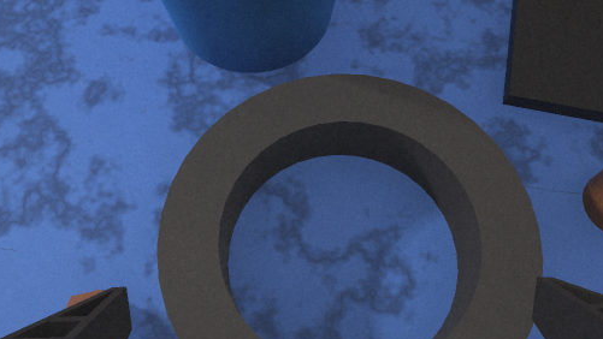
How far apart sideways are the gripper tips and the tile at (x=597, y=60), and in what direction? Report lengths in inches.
4.0 inches right
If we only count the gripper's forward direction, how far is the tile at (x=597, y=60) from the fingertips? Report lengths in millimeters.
~92 millimeters
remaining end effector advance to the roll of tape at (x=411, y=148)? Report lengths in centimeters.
~5.7 centimeters
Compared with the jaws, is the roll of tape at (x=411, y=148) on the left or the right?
right
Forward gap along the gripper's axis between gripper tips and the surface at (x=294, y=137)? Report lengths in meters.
~0.058 meters
